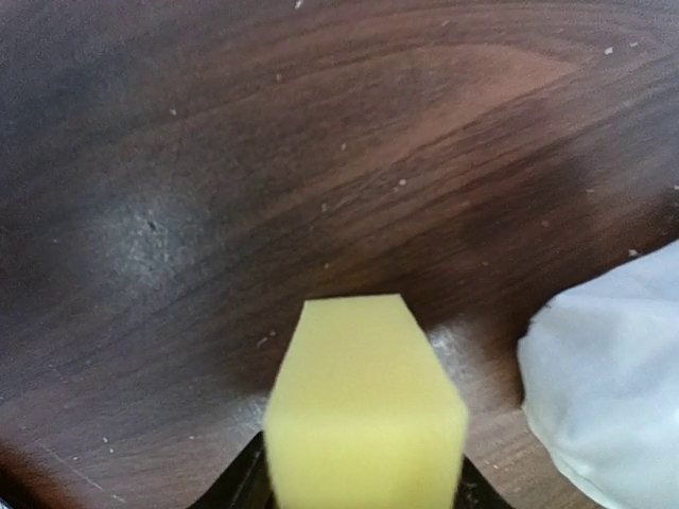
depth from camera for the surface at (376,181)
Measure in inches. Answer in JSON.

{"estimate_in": 4.3}

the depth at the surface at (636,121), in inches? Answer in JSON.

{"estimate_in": 4.5}

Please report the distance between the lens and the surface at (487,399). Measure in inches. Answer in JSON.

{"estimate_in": 5.0}

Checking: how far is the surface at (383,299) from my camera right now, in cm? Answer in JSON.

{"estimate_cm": 11.2}

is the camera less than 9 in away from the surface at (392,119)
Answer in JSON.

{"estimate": true}

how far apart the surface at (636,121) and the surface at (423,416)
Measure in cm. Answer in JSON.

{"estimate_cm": 15.7}

